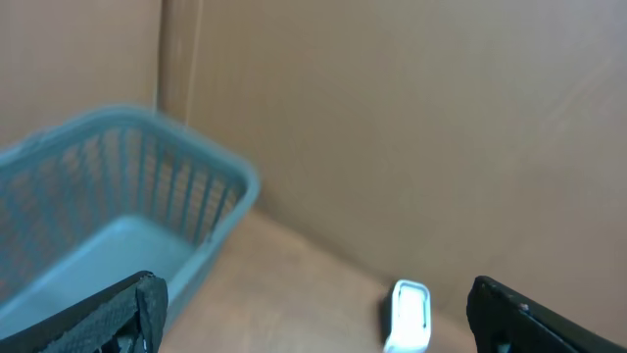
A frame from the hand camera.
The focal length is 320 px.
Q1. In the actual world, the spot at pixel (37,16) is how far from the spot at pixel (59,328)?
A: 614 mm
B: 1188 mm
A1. A

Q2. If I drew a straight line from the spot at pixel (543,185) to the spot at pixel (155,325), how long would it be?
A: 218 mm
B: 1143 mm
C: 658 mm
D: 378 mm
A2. C

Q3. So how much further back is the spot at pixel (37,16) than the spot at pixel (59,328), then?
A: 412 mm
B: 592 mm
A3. A

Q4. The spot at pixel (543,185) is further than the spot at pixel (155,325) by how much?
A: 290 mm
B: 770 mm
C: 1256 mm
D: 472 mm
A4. D

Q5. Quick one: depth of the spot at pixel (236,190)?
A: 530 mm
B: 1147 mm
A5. A

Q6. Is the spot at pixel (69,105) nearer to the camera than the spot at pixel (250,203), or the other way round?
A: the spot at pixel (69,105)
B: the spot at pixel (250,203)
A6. B

